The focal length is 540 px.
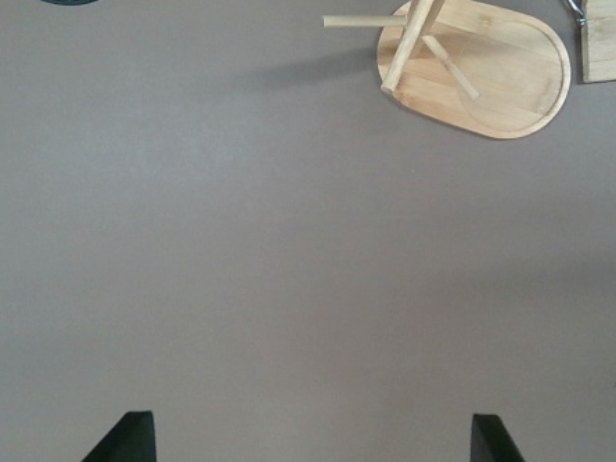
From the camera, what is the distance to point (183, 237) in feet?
2.151

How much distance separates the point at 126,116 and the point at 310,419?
0.429 m

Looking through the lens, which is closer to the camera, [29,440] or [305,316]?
[305,316]

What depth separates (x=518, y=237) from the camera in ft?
2.019

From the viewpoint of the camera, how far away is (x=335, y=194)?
24.85 inches

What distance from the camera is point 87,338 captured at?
68.4 centimetres

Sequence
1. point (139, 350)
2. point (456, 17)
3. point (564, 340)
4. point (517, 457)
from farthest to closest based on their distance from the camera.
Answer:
point (139, 350)
point (564, 340)
point (456, 17)
point (517, 457)

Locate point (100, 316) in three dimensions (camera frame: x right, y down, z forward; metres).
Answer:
(-0.256, 0.106, 0.679)

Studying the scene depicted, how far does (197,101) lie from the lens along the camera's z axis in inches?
24.96

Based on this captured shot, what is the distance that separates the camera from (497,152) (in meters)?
0.606

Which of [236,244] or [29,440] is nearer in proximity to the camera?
[236,244]

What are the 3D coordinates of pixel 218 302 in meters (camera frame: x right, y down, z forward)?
(-0.109, 0.087, 0.662)

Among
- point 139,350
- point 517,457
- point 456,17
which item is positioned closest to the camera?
point 517,457

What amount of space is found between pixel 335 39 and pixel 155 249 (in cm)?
32.6

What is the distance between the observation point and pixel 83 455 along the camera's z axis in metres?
0.707

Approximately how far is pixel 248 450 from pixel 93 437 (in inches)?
7.93

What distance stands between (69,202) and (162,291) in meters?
0.153

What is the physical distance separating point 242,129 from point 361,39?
0.170 meters

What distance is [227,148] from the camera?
2.090 feet

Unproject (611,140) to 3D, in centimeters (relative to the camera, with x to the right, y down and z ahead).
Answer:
(34.8, -10.4, 59.1)

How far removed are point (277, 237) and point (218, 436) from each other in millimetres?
269

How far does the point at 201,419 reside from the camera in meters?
0.684
